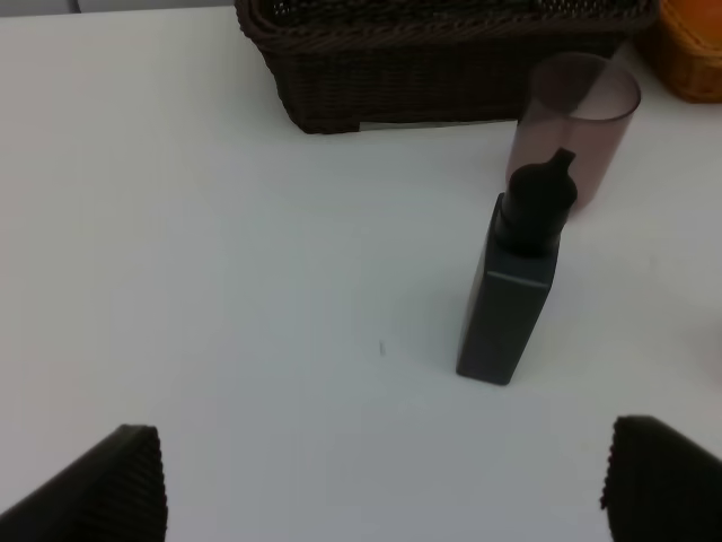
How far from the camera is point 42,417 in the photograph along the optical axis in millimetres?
385

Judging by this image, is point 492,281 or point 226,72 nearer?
point 492,281

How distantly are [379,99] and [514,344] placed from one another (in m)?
0.23

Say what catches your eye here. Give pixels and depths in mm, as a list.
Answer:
- cup (570, 125): 424 mm
- pump bottle (513, 294): 334 mm

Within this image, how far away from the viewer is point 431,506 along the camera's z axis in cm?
36.6

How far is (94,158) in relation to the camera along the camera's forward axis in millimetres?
507

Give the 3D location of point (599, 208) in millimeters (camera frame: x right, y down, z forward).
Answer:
(170, -48, 504)

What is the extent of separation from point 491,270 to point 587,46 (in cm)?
23.0

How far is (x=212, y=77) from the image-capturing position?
0.57 meters

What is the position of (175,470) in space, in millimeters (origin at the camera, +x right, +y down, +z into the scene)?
(-103, 105, 371)

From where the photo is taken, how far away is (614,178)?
52.4cm

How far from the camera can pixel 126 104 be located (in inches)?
21.44

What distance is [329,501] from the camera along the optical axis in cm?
36.4

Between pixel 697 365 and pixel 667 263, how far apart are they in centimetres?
8.0

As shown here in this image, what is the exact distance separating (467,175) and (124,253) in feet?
0.83

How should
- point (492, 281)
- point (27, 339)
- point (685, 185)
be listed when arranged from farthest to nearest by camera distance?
point (685, 185), point (27, 339), point (492, 281)

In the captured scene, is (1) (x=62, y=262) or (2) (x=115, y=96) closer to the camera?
(1) (x=62, y=262)

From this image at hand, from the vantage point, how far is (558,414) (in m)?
0.40
